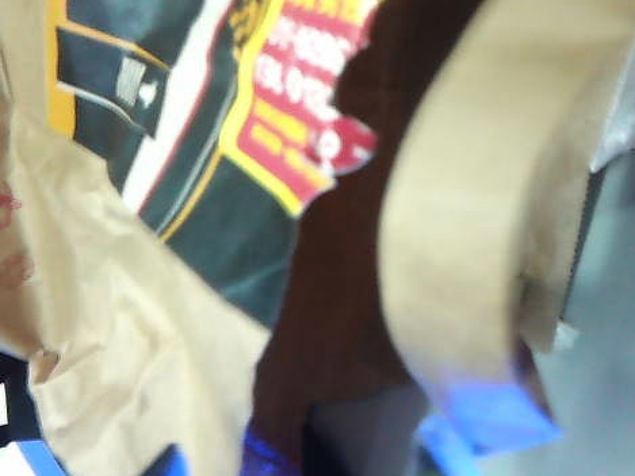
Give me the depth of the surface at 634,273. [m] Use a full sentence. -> The distance between the lens and the surface at 634,273 is 0.152 m.
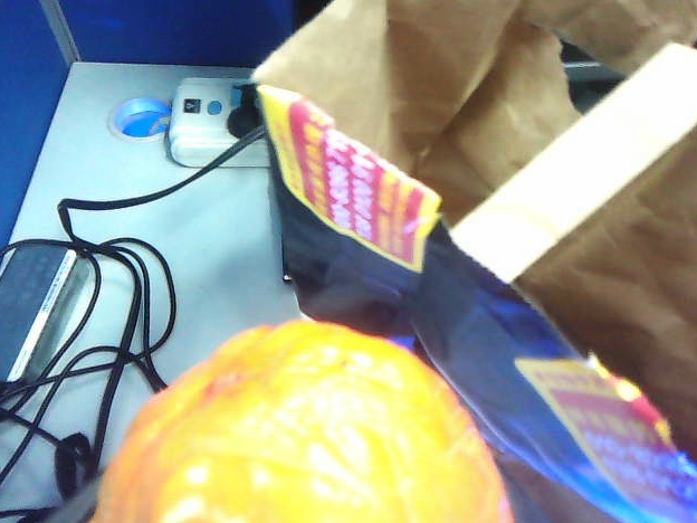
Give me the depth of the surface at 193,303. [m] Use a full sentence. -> The distance between the lens and the surface at 193,303 is 0.421 m.
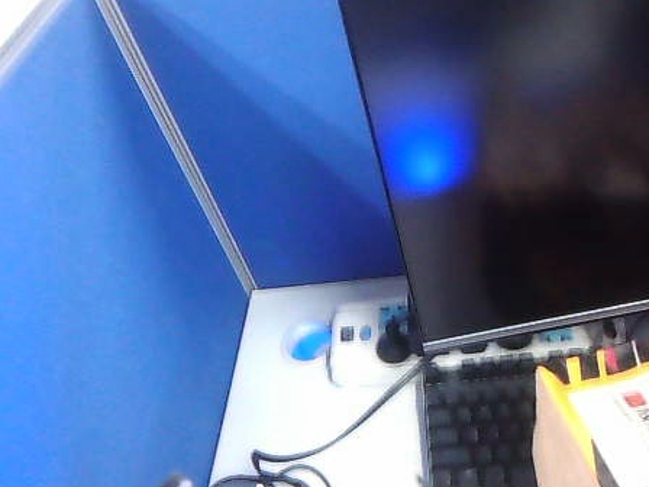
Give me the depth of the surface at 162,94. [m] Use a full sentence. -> The distance between the lens and the surface at 162,94 is 0.648 m.
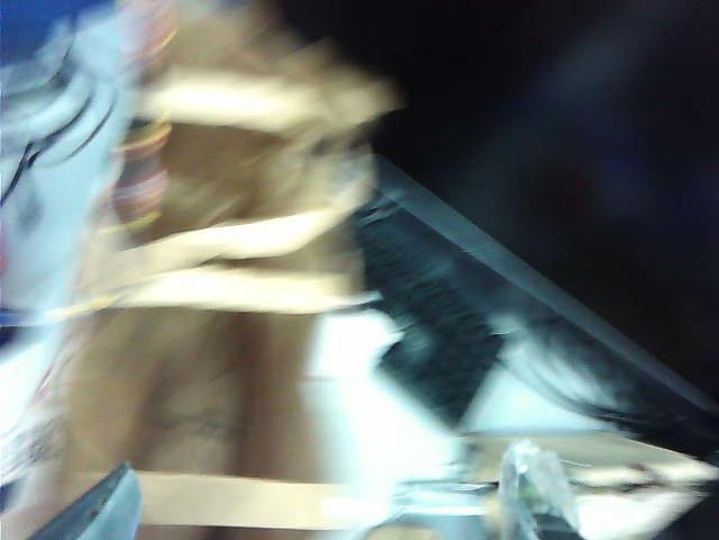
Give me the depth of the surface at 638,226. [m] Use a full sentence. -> The distance between the lens and the surface at 638,226 is 0.435 m.
